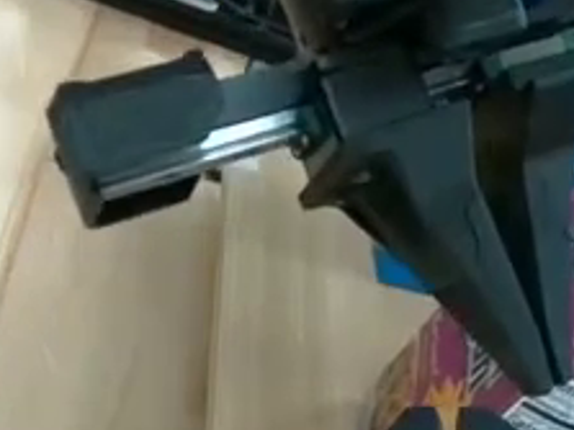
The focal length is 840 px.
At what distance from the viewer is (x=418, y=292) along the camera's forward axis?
1.289 ft

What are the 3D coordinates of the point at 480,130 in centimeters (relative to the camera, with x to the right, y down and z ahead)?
(5.0, -2.1, 21.2)

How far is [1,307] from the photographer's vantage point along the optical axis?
14.15 inches

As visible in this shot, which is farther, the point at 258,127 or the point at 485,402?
the point at 485,402

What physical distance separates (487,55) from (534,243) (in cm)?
4.6

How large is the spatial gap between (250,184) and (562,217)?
226mm

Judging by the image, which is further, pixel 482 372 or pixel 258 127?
pixel 482 372

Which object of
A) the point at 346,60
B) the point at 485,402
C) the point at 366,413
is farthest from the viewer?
the point at 366,413

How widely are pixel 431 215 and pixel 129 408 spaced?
7.83 inches

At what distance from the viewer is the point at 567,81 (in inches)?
7.50

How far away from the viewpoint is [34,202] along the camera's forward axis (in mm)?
412

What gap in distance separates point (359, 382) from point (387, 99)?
0.177 m

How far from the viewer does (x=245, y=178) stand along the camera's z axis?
1.344ft

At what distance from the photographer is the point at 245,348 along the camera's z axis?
330 mm

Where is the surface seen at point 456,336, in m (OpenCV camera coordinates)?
(0.060, 0.043, 0.289)

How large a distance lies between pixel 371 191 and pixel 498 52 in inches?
1.77

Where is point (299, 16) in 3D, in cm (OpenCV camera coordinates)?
(0.4, -4.6, 20.3)

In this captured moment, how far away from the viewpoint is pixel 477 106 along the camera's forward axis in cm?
21.2

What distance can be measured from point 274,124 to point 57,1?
1.297ft

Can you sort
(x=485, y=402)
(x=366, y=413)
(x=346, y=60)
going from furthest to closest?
(x=366, y=413), (x=485, y=402), (x=346, y=60)

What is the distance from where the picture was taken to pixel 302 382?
32.7cm

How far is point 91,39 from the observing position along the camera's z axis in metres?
0.530
